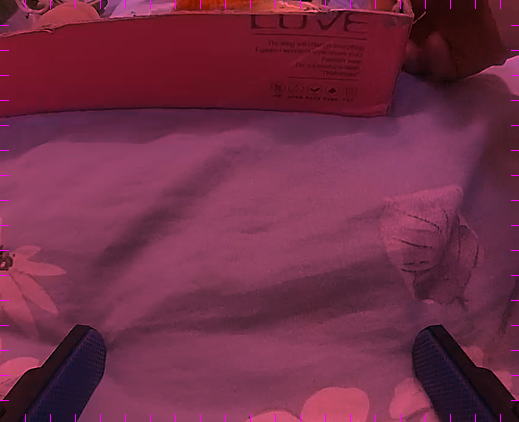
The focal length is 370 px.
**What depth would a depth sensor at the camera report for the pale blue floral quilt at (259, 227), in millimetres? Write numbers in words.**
One hundred thirty-one millimetres

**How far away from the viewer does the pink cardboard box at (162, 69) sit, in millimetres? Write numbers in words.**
One hundred fifty-three millimetres

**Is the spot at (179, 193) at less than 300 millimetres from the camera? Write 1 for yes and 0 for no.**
1

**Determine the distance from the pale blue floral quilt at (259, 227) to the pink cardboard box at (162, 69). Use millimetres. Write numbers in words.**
Eighty-four millimetres

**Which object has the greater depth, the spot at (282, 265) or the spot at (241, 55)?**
The spot at (241, 55)

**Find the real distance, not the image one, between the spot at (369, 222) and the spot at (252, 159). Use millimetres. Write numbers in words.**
Fifty-two millimetres

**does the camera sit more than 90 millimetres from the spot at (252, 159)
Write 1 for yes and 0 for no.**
1

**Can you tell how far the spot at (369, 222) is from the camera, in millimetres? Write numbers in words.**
One hundred thirty-four millimetres

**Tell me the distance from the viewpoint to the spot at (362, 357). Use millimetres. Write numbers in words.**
One hundred seven millimetres

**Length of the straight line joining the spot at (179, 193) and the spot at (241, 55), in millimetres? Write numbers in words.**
Sixty-four millimetres

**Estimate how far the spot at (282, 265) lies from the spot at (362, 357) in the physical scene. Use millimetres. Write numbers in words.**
Forty millimetres

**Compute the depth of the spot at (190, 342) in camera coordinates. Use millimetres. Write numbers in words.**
One hundred seven millimetres

